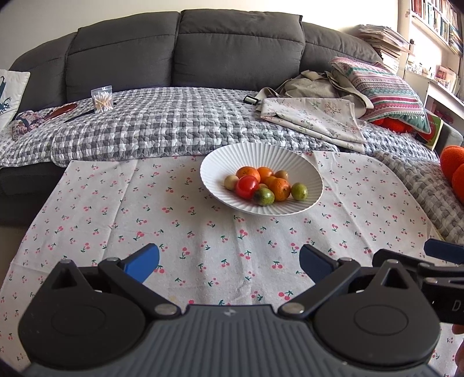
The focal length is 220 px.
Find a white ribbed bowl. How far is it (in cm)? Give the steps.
Pixel: (220, 162)
Endpoints: (200, 175), (323, 183)
Size in pixels = sqrt((323 - 200)**2 + (183 - 175)**2) = 123 px
True size ~ 21.1 cm
Depth = focal length * true size / size in pixels = 220 * 21.1 / 123 = 37.7 cm
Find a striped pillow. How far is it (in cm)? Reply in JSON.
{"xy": [382, 84], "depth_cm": 56.6}
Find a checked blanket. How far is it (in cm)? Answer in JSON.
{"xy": [173, 124], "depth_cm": 47.4}
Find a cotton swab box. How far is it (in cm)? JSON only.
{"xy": [101, 98], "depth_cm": 53.4}
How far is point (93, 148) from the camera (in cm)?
42.9
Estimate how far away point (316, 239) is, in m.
0.30
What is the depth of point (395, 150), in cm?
53.4
